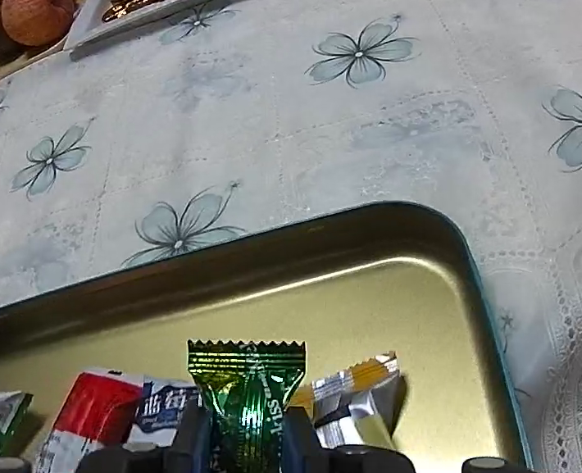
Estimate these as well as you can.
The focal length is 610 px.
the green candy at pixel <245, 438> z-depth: 5.5 inches
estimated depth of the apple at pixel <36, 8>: 22.5 inches
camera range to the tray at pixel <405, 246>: 11.1 inches
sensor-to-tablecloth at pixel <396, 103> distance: 14.4 inches
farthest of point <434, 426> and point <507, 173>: Point <507, 173>
